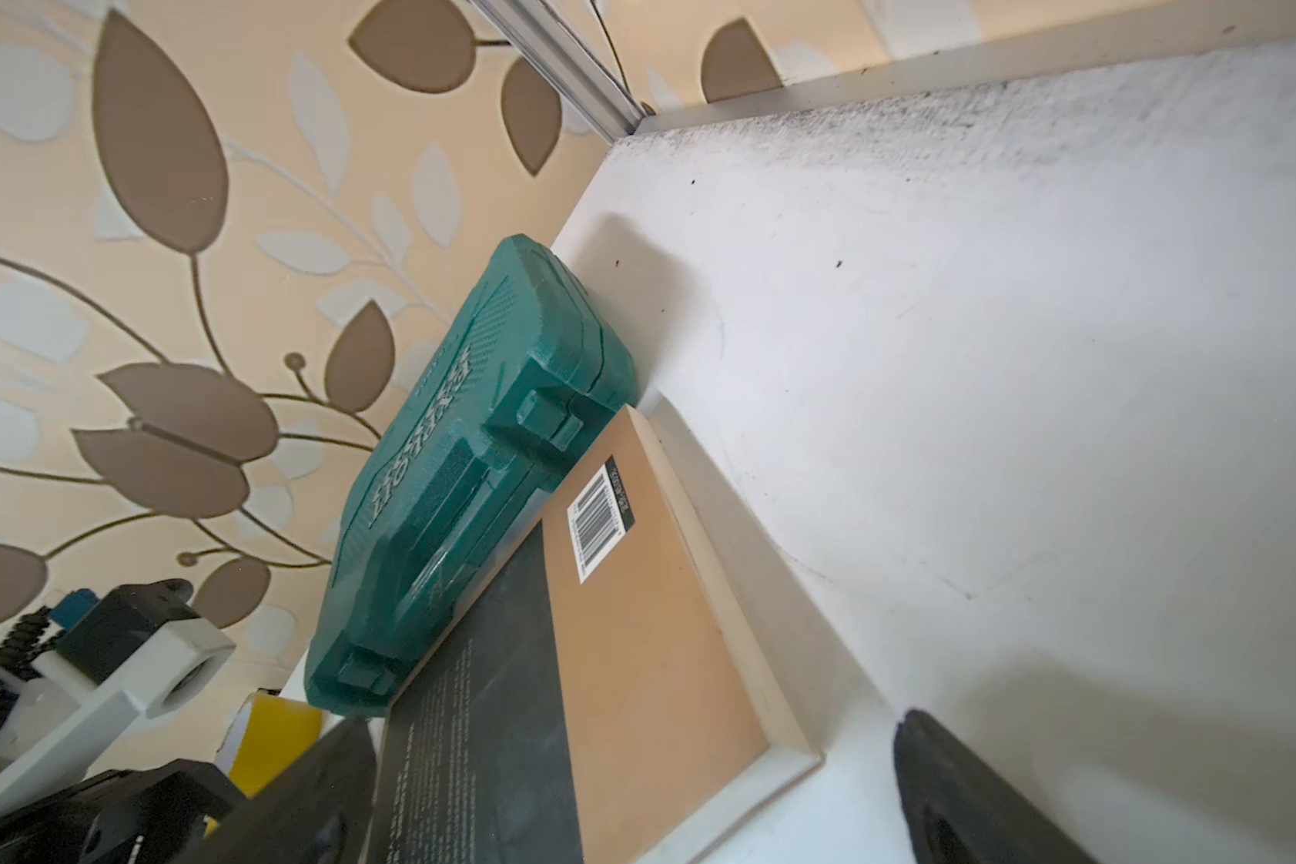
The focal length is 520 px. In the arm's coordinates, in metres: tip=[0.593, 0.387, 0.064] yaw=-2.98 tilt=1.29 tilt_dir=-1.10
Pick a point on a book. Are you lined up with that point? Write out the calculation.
Book: pixel (593, 733)
Where the gripper would land if lowered vertically: (743, 777)
Error right in the image ≈ -0.053 m
Error up in the image ≈ 0.017 m
Image right, in the arm's axes = (cos(yaw), sin(yaw)) = (cos(-2.98), sin(-2.98)) = (-0.987, -0.161)
Image up, in the arm's axes = (-sin(yaw), cos(yaw)) = (0.161, -0.987)
Move = error right * image right + error up * image up = -0.053 * (-0.987, -0.161) + 0.017 * (0.161, -0.987) = (0.055, -0.008) m
New position = tip + move = (0.593, 0.387) + (0.055, -0.008) = (0.648, 0.379) m
Distance to move = sqrt(0.055^2 + (-0.008)^2) = 0.056 m
Lined up (within 0.02 m)? 0.056 >= 0.02, so no
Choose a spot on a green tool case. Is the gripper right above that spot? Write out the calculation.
Green tool case: pixel (527, 380)
Where the gripper would land if lowered vertically: (743, 777)
Error right in the image ≈ -0.068 m
Error up in the image ≈ 0.147 m
Image right, in the arm's axes = (cos(yaw), sin(yaw)) = (cos(-2.98), sin(-2.98)) = (-0.987, -0.161)
Image up, in the arm's axes = (-sin(yaw), cos(yaw)) = (0.161, -0.987)
Move = error right * image right + error up * image up = -0.068 * (-0.987, -0.161) + 0.147 * (0.161, -0.987) = (0.091, -0.134) m
New position = tip + move = (0.593, 0.387) + (0.091, -0.134) = (0.684, 0.253) m
Distance to move = sqrt(0.091^2 + (-0.134)^2) = 0.162 m
Lined up (within 0.02 m)? 0.162 >= 0.02, so no
